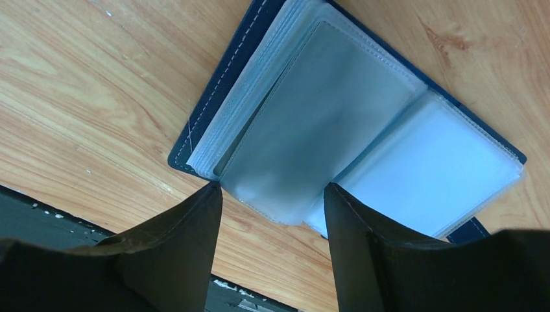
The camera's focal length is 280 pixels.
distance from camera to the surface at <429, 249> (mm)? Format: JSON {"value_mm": 46}
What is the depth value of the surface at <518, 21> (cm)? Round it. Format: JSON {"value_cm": 12}
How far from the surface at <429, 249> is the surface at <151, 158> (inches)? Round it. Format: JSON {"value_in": 5}
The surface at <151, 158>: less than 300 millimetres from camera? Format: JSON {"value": true}
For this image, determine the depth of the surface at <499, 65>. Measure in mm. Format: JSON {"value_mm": 127}
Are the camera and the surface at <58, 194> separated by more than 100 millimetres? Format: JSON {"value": true}
